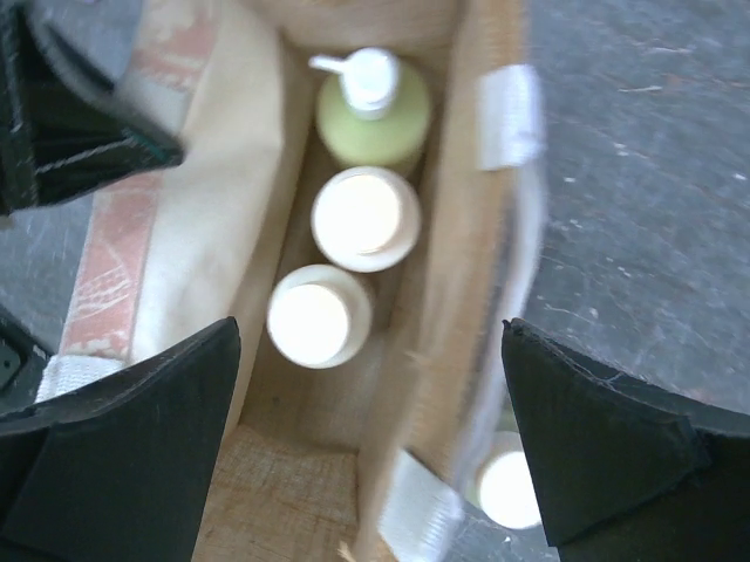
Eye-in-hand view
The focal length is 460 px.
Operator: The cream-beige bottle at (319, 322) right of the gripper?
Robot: no
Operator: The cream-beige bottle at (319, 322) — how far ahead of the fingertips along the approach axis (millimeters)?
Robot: ~70 mm
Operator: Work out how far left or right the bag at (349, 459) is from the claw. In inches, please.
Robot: left: 0.8 in
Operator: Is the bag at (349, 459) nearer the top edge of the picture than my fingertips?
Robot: no
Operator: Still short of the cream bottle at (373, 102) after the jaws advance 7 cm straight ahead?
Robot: yes
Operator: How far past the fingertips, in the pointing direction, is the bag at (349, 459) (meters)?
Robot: ~0.048 m
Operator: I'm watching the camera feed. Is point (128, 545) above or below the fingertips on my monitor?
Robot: below
